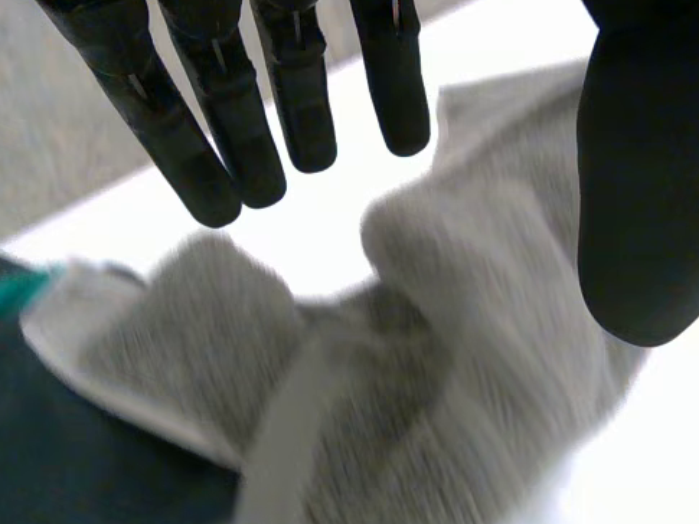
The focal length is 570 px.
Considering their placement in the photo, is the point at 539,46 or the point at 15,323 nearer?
the point at 15,323

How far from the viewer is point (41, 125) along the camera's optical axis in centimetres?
59.6

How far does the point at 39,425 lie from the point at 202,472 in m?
0.072

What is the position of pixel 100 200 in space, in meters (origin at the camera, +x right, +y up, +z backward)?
(-0.262, 0.064, -0.616)

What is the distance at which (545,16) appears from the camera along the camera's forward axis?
2.003ft

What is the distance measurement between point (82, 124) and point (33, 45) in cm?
8.2

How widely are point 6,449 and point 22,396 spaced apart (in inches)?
1.00

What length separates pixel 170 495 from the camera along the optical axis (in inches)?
8.78

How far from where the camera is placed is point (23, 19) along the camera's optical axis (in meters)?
0.547

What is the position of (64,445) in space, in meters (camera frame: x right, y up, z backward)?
(-0.115, -0.074, -0.232)

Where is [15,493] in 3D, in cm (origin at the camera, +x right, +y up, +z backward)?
(-12.6, -8.8, -21.8)

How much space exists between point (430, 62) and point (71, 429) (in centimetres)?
51.7

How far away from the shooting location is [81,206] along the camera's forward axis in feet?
2.027

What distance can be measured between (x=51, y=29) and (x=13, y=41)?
3.4 cm

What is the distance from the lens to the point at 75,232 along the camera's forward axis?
0.579 metres

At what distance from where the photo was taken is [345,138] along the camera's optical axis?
54.4 cm

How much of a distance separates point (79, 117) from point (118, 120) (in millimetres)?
37

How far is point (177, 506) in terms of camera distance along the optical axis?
22.1cm

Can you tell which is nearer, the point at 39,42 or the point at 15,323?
the point at 15,323

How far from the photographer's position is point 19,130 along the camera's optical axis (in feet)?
1.934
